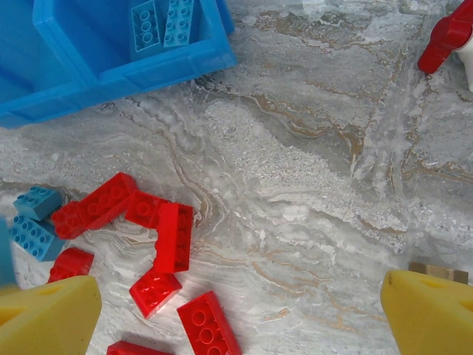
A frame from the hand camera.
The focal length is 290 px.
Suppose the image is rotated so its left edge becomes the top edge. Would the small blue brick seen at (35, 205) be above or below the light blue brick seen at (182, 25)?
Answer: above
Would a rightward swipe starting at the light blue brick seen at (182, 25), as seen by the camera, head toward the small blue brick seen at (35, 205)?
Answer: no
